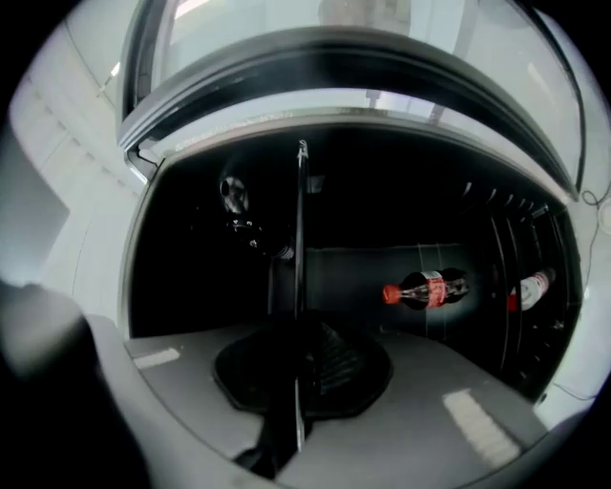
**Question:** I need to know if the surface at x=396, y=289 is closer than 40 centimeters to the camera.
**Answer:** yes

